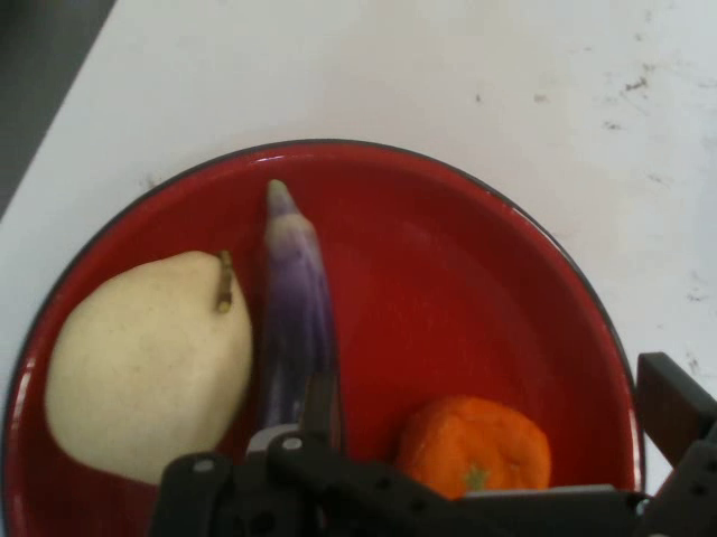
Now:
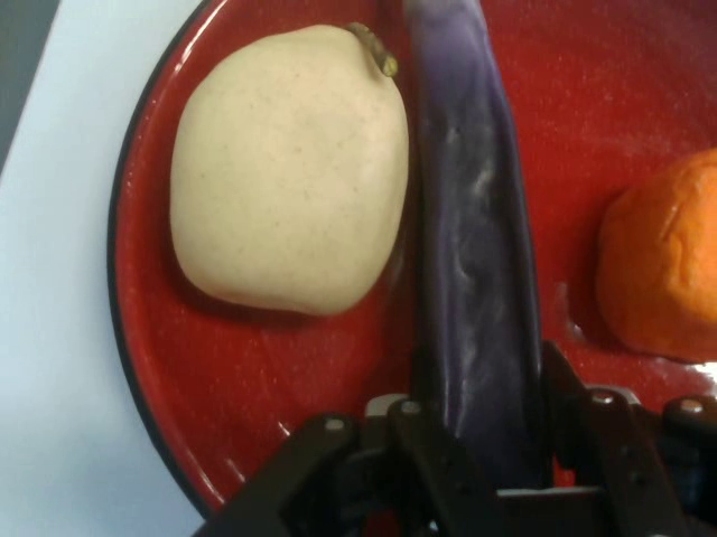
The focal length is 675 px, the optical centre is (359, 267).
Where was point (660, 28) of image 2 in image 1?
[478, 273]
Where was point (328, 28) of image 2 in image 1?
[198, 256]
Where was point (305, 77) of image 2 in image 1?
[156, 311]
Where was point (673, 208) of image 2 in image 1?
[422, 445]
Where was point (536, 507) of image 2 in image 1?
on the gripper
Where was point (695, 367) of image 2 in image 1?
out of view
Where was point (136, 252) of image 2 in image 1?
[22, 414]
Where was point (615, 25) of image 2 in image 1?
[444, 265]
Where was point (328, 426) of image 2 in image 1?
out of view
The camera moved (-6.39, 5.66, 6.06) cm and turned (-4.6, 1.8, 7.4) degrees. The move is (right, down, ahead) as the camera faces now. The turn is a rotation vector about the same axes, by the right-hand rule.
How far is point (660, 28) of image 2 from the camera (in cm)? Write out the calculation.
In image 1: (478, 273)
Lens distortion: small
With the camera's turn undone = (478, 273) rotated by (4.6, -1.8, -7.4) degrees = (453, 205)
Disparity in x = 453 − 660 = -207 px
Pixels from centre = 453 − 359 = 94 px
Depth = (focal length × move right − pixels from centre × move ahead) ÷ disparity = (675 × (-6.39) − 94 × 6.06) ÷ (-207) = (-4313.25 − 569.64) ÷ (-207) = -4882.89 ÷ (-207) = 23.6 cm
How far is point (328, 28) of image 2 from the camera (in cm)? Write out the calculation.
In image 1: (198, 256)
Lens distortion: small
With the camera's turn undone = (198, 256) rotated by (4.6, -1.8, -7.4) degrees = (171, 224)
Disparity in y = 224 − 28 = 196 px
Pixels from centre = 224 − 267 = -43 px
Depth = (focal length × move down − pixels from centre × move ahead) ÷ disparity = (675 × 5.66 − (-43) × 6.06) ÷ 196 = (3820.5 − (-260.58)) ÷ 196 = 4081.08 ÷ 196 = 20.8 cm
